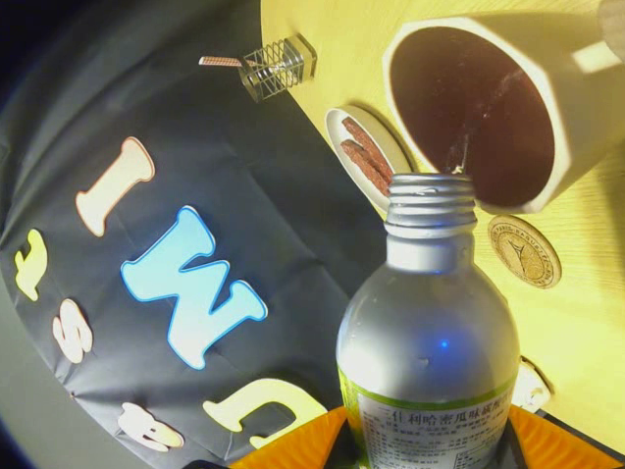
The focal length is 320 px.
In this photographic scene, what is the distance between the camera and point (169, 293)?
2.443 feet

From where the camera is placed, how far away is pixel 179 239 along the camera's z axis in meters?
0.75

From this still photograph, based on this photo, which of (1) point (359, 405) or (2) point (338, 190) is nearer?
(1) point (359, 405)

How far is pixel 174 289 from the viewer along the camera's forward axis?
2.438 ft

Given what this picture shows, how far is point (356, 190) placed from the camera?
2.366 ft

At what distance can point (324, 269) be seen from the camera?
71.4 cm

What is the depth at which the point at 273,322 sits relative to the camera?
71.5cm

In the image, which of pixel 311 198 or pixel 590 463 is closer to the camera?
pixel 590 463

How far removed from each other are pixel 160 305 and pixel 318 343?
1.391 feet

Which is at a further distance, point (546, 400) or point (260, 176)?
point (260, 176)

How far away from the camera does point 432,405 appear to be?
73 mm

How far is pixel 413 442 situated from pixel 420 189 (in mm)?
91

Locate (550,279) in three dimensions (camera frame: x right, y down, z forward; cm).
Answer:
(26.2, 5.1, 28.3)

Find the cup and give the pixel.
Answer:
(516,112)

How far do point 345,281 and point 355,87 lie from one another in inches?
18.25

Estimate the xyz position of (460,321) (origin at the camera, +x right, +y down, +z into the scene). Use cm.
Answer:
(3.9, 2.7, 7.7)

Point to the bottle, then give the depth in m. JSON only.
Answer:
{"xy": [428, 357], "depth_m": 0.075}

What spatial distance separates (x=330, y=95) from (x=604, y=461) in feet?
1.92

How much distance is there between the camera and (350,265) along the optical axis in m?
0.71
